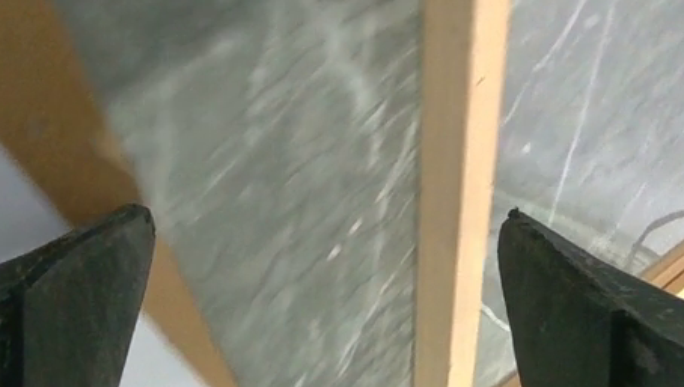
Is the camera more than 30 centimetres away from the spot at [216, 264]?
no

